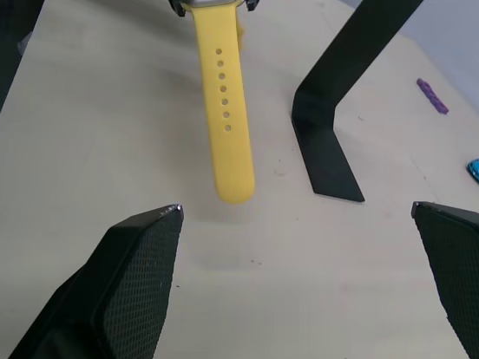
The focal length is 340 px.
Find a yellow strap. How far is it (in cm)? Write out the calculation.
Location: (214, 22)
Endpoints: (213, 6), (233, 202)
Span in pixels = sqrt((233 - 213)^2 + (202 - 6)^2) = 197 px
True span ≈ 9.7 cm
Distance = focal length * true span / span in pixels = 340 * 9.7 / 197 = 16.7 cm
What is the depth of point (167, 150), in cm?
21.6
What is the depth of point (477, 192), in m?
0.46
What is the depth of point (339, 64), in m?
0.31
